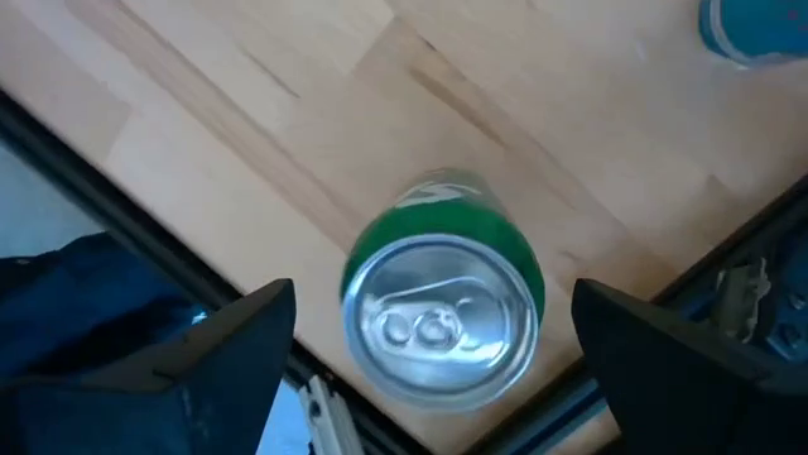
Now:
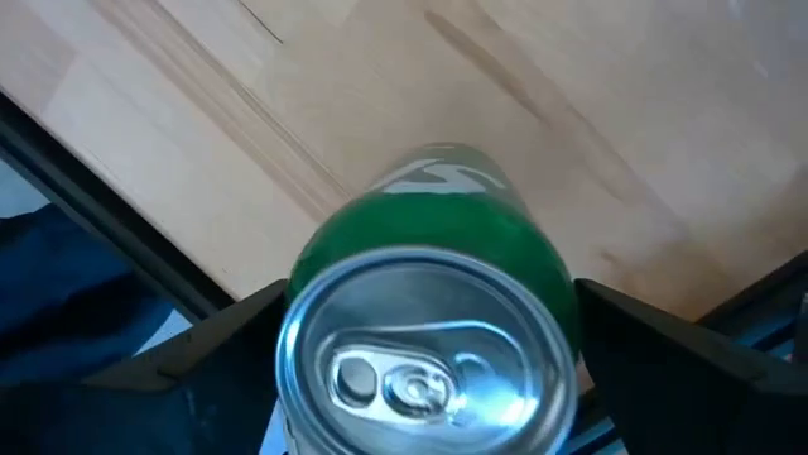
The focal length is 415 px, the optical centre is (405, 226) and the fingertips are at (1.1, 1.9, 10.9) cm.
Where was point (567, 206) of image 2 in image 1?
[536, 216]
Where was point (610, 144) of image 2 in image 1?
[562, 164]
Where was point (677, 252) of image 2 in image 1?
[622, 248]
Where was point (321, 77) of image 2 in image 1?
[330, 122]
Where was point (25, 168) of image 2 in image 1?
[82, 202]
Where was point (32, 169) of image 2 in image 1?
[90, 205]
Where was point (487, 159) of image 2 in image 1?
[469, 177]
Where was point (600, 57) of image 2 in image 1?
[549, 98]
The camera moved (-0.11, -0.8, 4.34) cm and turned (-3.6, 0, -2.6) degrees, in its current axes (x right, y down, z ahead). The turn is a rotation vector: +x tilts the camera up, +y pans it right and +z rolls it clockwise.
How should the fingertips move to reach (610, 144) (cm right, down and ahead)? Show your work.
Match in image 1: (562, 164)
Lens distortion: small
Without the rotation = (562, 164) rotated by (3.6, 0, 2.6) degrees = (567, 144)
Disparity in x = 567 - 610 = -43 px
Pixels from centre = 567 - 405 = 162 px
Depth = (focal length * move right - pixels from centre * move ahead) / disparity = (415 * (-0.11) - 162 * 4.34) / (-43) = (-45.65 - 703.08) / (-43) = -748.73 / (-43) = 17.4 cm
Right of the camera = (x - centre x) * depth / focal length = (610 - 405) * 17.4 / 415 = 8.6 cm
Down from the camera = (y - centre y) * depth / focal length = (144 - 226) * 17.4 / 415 = -3.4 cm
From the fingertips = (right, down, depth) - fingertips = (8.6, -3.4, 17.4) - (1.1, 1.9, 10.9) = (7.5, -5.3, 6.5) cm
Between the fingers? no
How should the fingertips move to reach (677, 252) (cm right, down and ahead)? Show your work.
Match in image 1: (622, 248)
Lens distortion: small
Without the rotation = (622, 248) rotated by (3.6, 0, 2.6) degrees = (621, 232)
Disparity in x = 621 - 677 = -56 px
Pixels from centre = 621 - 405 = 216 px
Depth = (focal length * move right - pixels from centre * move ahead) / disparity = (415 * (-0.11) - 216 * 4.34) / (-56) = (-45.65 - 937.44) / (-56) = -983.09 / (-56) = 17.6 cm
Right of the camera: about 11.7 cm
Down from the camera: about 1.1 cm
From the fingertips = (right, down, depth) - fingertips = (11.7, 1.1, 17.6) - (1.1, 1.9, 10.9) = (10.6, -0.8, 6.7) cm
Between the fingers? no
